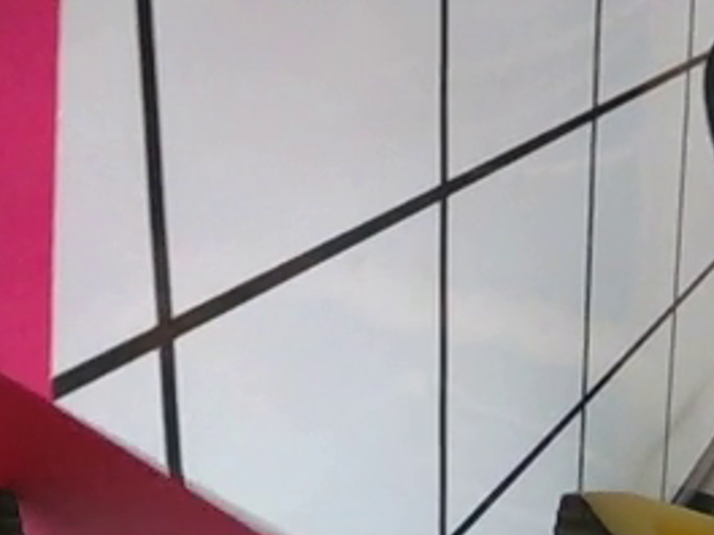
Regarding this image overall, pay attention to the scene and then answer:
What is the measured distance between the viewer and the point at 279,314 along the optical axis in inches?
8.44

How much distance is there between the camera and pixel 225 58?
185 millimetres

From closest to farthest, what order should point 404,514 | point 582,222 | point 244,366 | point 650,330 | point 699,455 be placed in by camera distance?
point 244,366 → point 404,514 → point 582,222 → point 650,330 → point 699,455

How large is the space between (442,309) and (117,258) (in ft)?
0.39

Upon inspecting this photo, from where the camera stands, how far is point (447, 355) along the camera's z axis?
282mm

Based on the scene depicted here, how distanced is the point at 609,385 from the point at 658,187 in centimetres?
7.7

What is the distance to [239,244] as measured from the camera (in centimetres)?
19.9

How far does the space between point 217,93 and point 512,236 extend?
139 mm

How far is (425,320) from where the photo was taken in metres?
0.27

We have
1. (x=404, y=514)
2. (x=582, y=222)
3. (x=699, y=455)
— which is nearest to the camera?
(x=404, y=514)

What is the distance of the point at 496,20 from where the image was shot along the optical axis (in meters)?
0.27

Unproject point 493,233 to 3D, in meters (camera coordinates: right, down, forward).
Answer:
(0.036, -0.010, 0.294)

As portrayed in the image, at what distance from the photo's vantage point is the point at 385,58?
0.23m

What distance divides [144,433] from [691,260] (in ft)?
1.10

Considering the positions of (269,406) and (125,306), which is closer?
(125,306)

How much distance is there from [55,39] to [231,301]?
0.215ft

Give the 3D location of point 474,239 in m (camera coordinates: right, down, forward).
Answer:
(0.030, -0.008, 0.283)

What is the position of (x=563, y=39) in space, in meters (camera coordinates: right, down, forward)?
(0.060, -0.067, 0.312)

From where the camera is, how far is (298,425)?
0.23 m

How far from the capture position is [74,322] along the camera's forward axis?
0.546 feet

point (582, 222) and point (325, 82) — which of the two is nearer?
point (325, 82)

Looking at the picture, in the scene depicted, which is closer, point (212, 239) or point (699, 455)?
point (212, 239)

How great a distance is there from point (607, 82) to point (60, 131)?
0.765 ft
